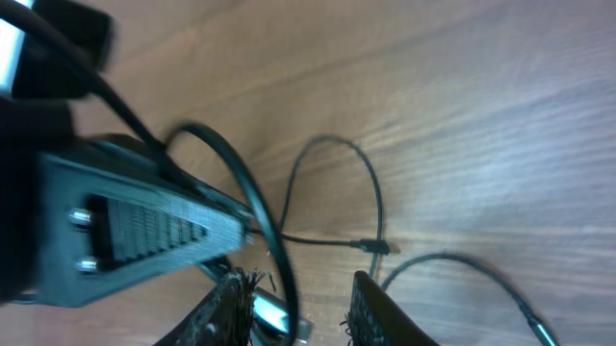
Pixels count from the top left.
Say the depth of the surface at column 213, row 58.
52.0cm
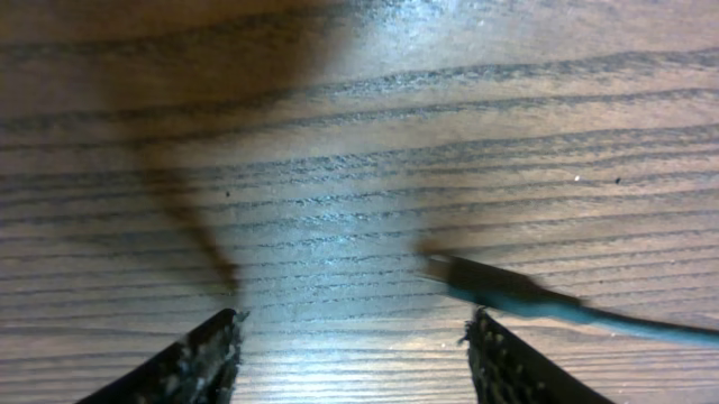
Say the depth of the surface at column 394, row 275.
10.5cm
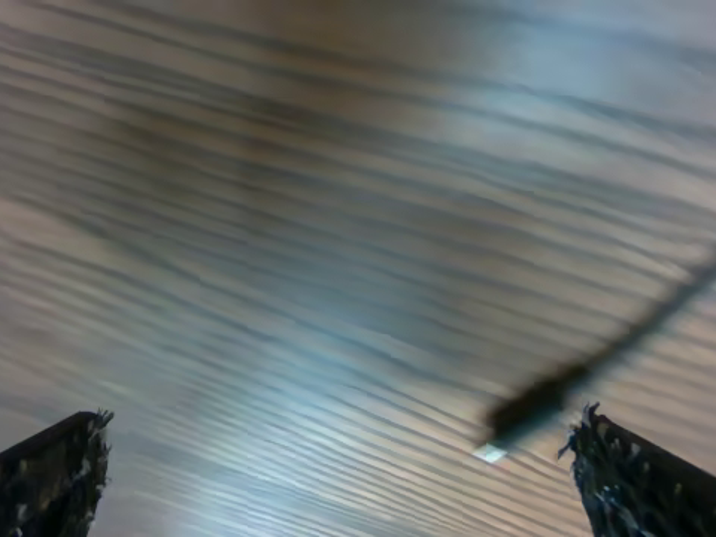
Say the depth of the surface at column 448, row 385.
15.0cm
